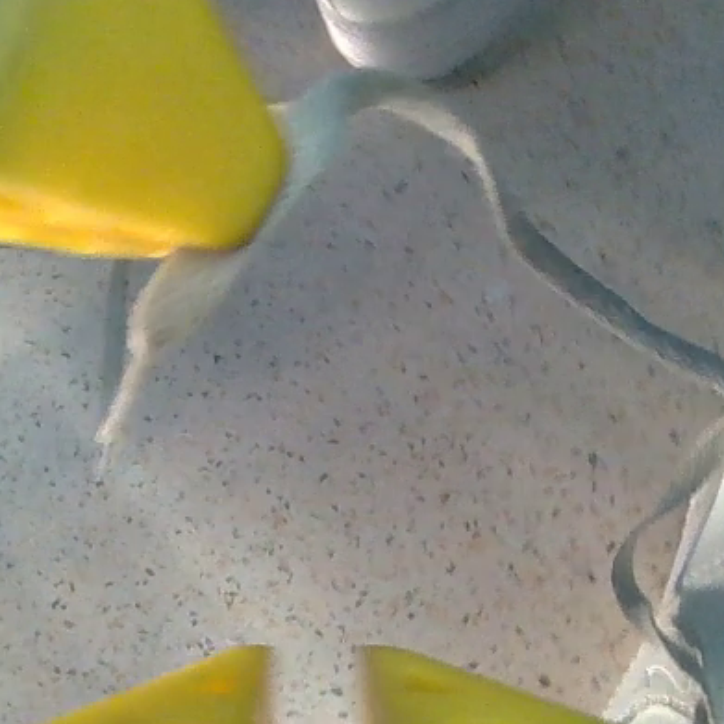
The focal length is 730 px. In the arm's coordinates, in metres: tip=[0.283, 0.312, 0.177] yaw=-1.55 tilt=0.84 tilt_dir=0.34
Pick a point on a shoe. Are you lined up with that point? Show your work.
Shoe: pixel (408, 17)
Spot straight below the gripper: (484, 667)
Offset right in the image ~ -0.001 m
Offset up in the image ~ 0.234 m
Image right, in the arm's axes = (cos(yaw), sin(yaw)) = (cos(-1.55), sin(-1.55)) = (0.021, -1.000)
Image up, in the arm's axes = (-sin(yaw), cos(yaw)) = (1.000, 0.021)
Move = offset right * image right + offset up * image up = -0.001 * (0.021, -1.000) + 0.234 * (1.000, 0.021) = (0.234, 0.006) m
Target = tip + move = (0.283, 0.312) + (0.234, 0.006) = (0.517, 0.318) m
Distance to move = sqrt(0.234**2 + 0.006**2) = 0.234 m
Lined up (within 0.02 m)? 0.234 >= 0.02, so no
